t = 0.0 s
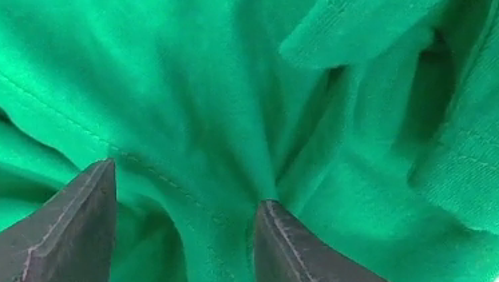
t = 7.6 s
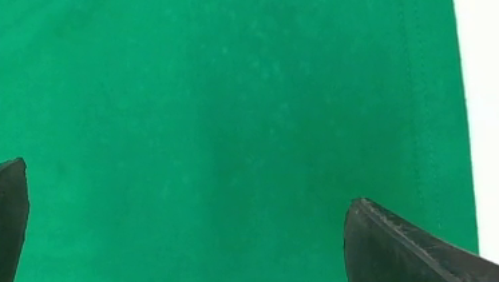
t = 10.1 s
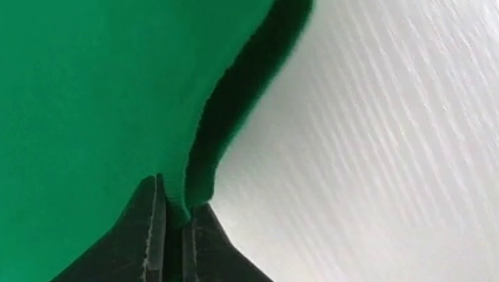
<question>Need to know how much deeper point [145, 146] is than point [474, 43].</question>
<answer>Roughly 31 millimeters farther from the camera.</answer>
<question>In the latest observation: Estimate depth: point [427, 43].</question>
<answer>It's roughly 168 millimeters from the lens.</answer>
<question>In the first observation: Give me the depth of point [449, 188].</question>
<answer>About 148 millimeters.</answer>
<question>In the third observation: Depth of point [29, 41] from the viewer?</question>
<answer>193 millimeters, roughly.</answer>
